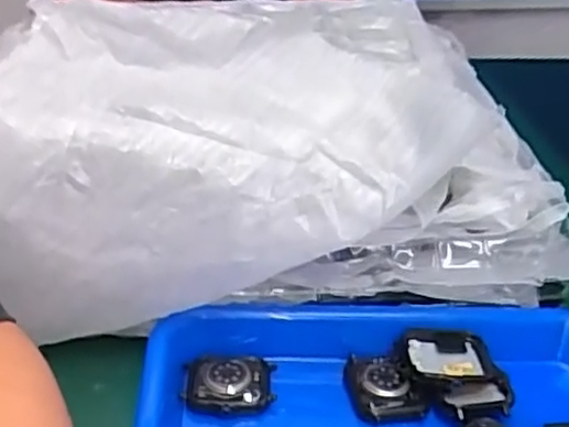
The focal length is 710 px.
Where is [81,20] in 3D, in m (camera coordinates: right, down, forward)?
(-0.107, -0.102, 0.375)

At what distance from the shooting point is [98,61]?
1.215 ft

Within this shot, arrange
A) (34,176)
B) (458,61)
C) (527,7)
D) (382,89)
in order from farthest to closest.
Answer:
(527,7), (458,61), (382,89), (34,176)

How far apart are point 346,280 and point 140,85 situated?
0.499ft

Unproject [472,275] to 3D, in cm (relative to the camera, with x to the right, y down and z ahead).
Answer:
(9.7, 3.3, 38.1)

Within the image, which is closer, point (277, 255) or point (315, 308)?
point (277, 255)

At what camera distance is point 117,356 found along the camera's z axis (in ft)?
1.298

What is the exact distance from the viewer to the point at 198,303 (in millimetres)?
370

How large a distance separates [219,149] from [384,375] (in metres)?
0.144

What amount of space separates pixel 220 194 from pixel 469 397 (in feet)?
0.525

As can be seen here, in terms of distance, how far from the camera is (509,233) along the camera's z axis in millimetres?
383

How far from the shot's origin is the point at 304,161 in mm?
351

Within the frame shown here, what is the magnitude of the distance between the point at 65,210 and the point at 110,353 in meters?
0.096

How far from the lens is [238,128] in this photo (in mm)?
355

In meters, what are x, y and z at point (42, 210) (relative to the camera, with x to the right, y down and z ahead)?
(-0.121, -0.002, 0.346)

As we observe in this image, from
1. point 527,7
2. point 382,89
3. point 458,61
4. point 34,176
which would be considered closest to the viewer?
point 34,176

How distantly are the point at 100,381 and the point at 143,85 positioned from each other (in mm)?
162

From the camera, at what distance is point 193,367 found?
14.93 inches

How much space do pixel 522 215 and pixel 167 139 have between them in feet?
0.608

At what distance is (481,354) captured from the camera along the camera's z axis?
0.392 meters

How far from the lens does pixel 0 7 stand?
1.284 m

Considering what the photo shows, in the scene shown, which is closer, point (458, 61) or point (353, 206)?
point (353, 206)

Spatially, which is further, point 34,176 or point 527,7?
point 527,7
